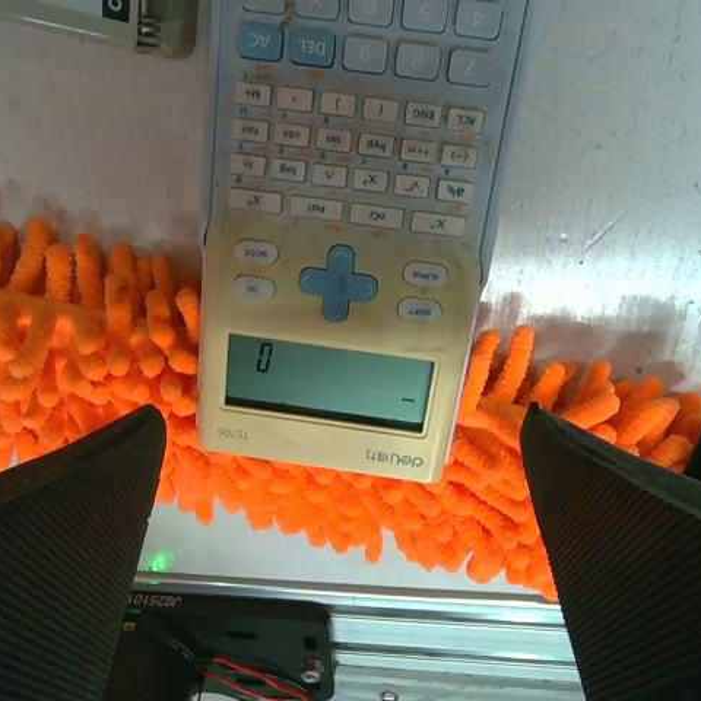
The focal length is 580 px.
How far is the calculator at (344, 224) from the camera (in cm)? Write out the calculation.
Real size ~ 7.9 cm
Edges: (203, 207), (493, 243)
Apparent size = sqrt((493 - 203)**2 + (243 - 207)**2) = 292 px
Distance from the camera = focal length * real size / apparent size = 580 * 7.9 / 292 = 15.7 cm
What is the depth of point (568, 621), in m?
0.115
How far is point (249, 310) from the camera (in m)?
0.163
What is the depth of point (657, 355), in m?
0.199
